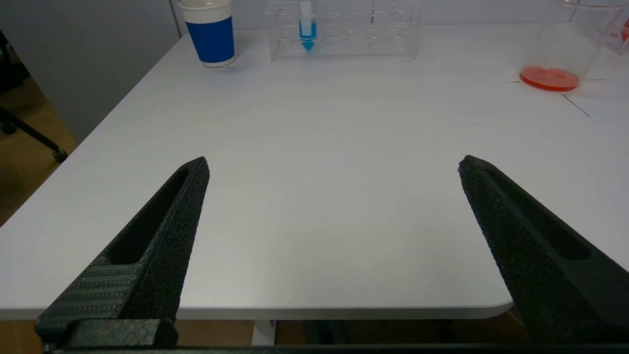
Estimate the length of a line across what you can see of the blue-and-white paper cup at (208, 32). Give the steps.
Real size ≈ 6.7 cm
Edge pixels: (190, 34), (232, 31)
Size in the image = sqrt((232 - 190)^2 + (34 - 31)^2) = 42 px
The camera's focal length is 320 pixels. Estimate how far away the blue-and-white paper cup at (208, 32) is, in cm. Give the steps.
Depth = focal length * real size / size in the image = 320 * 6.7 / 42 = 51.0 cm
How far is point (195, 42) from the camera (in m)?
0.513
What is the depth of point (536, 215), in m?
0.088
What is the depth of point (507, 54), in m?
0.537
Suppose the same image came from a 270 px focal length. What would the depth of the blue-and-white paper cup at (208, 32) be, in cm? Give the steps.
Depth = focal length * real size / size in the image = 270 * 6.7 / 42 = 43.1 cm
